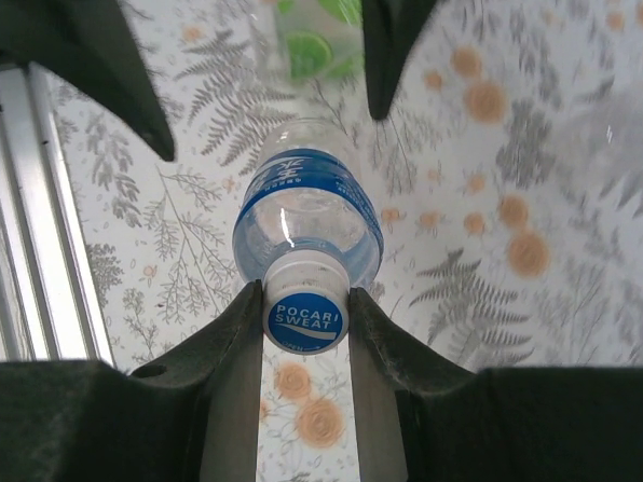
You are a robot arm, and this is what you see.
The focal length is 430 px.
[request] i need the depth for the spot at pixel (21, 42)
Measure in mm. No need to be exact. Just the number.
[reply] 114
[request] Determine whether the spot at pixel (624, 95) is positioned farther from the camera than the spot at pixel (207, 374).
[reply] Yes.
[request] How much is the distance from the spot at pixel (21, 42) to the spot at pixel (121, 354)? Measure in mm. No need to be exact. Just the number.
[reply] 288
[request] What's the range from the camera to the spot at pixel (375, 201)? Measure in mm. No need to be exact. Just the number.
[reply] 380
